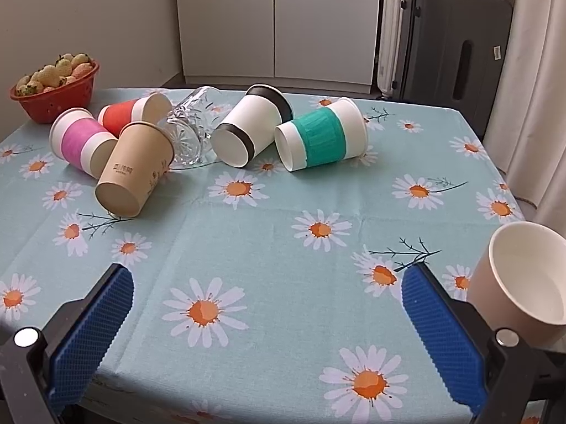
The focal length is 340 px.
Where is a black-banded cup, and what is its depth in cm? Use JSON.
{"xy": [250, 132], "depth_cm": 38.2}
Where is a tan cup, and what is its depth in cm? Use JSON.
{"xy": [532, 286], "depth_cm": 20.0}
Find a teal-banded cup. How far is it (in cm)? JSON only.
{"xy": [322, 134], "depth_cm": 36.7}
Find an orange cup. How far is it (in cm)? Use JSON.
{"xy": [131, 112], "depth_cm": 40.5}
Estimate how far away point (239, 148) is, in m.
0.381
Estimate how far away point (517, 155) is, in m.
0.912
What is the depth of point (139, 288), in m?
0.262
